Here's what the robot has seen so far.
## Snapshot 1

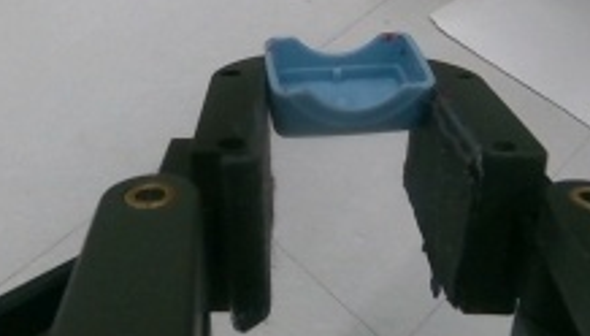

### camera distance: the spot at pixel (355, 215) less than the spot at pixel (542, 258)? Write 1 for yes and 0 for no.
0

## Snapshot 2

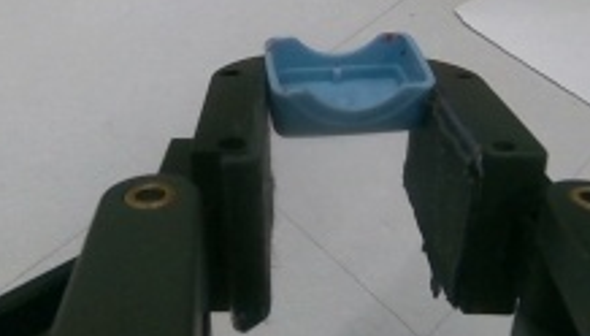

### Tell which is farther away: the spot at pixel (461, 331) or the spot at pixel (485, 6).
the spot at pixel (485, 6)

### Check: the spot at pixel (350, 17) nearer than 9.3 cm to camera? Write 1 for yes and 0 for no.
0

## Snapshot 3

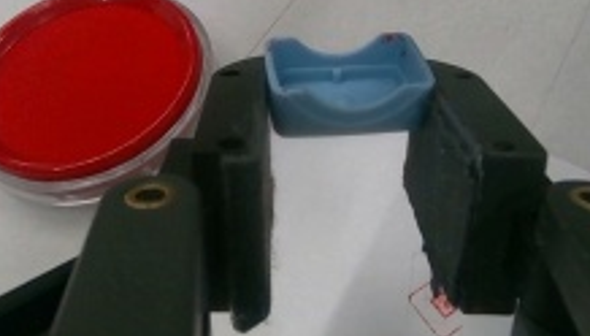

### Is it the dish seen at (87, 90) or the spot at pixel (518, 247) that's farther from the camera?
the dish seen at (87, 90)

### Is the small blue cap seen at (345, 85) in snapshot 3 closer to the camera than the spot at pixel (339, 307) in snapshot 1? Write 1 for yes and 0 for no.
1

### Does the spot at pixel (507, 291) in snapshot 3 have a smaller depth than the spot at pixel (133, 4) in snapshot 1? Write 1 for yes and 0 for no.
1

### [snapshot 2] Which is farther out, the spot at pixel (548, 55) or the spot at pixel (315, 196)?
the spot at pixel (548, 55)

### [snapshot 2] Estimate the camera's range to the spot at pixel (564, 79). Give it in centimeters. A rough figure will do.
roughly 20 cm

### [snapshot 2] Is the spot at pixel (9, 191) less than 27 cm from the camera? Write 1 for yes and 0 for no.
1

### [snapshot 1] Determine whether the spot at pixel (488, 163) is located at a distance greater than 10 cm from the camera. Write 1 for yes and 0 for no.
0

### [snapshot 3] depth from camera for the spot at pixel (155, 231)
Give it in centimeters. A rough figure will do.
roughly 7 cm

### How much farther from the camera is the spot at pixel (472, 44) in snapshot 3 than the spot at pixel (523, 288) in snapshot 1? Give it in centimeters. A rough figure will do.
11 cm

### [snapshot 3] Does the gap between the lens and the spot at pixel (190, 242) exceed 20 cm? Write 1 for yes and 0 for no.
0

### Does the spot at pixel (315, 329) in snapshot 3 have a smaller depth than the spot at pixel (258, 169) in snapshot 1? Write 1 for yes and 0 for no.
0

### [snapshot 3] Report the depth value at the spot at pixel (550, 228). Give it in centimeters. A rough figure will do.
roughly 7 cm

